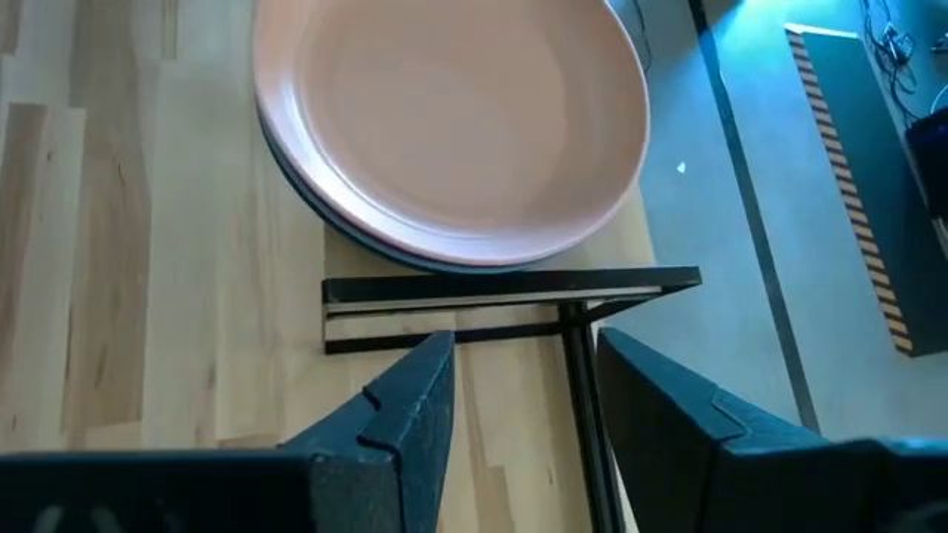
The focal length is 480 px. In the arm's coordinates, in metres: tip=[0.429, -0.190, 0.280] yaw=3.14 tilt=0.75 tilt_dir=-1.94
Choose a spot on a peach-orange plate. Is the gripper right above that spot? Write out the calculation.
Peach-orange plate: pixel (455, 108)
Going straight down, the gripper lands at: (377, 406)
Error right in the image ~ 0.010 m
Error up in the image ~ 0.146 m
Image right, in the arm's axes = (cos(yaw), sin(yaw)) = (cos(3.14), sin(3.14)) = (-1.000, 0.002)
Image up, in the arm's axes = (-sin(yaw), cos(yaw)) = (-0.002, -1.000)
Move = error right * image right + error up * image up = 0.010 * (-1.000, 0.002) + 0.146 * (-0.002, -1.000) = (-0.010, -0.146) m
Goal = tip + move = (0.429, -0.190) + (-0.010, -0.146) = (0.419, -0.336) m
Distance to move = sqrt((-0.010)**2 + (-0.146)**2) = 0.146 m
Lined up (within 0.02 m)? 0.146 >= 0.02, so no
